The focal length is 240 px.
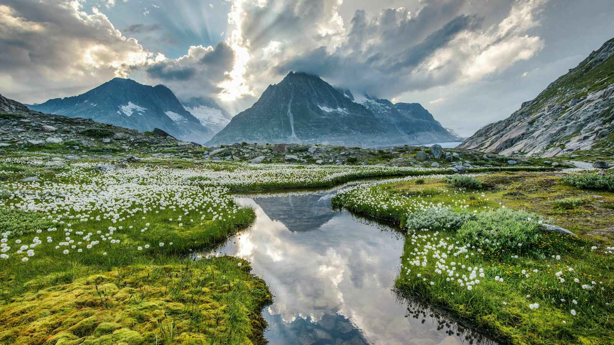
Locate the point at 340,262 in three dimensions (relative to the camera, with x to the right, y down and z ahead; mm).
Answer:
(1367, 3723, 9805)

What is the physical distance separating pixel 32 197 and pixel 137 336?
1519 cm

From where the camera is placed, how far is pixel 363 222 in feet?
51.0

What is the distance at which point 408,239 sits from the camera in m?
11.5

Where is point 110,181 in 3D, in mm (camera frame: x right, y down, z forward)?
(-17371, 764, 21062)

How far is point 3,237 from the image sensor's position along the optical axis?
859cm

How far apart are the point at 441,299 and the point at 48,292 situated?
1036cm

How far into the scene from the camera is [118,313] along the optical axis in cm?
501

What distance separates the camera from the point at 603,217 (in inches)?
423

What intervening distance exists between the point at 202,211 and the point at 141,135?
77.1 metres

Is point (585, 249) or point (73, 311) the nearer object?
point (73, 311)

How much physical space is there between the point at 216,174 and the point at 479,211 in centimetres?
2918

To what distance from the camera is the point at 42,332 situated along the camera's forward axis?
14.3 feet

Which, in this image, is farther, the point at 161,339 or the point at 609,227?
the point at 609,227

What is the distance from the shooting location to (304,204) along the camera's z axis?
66.4ft

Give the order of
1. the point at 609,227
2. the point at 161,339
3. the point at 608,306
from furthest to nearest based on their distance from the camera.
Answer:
1. the point at 609,227
2. the point at 608,306
3. the point at 161,339

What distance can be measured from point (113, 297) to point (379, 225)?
13.0 metres

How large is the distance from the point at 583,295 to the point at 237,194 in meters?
23.3

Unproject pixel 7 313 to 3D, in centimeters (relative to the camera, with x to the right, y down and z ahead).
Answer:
(-611, 289, 486)

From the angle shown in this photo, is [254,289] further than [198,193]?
No

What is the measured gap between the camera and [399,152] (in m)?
68.6

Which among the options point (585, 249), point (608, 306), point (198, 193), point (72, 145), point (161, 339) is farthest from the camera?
point (72, 145)

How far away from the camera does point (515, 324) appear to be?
229 inches
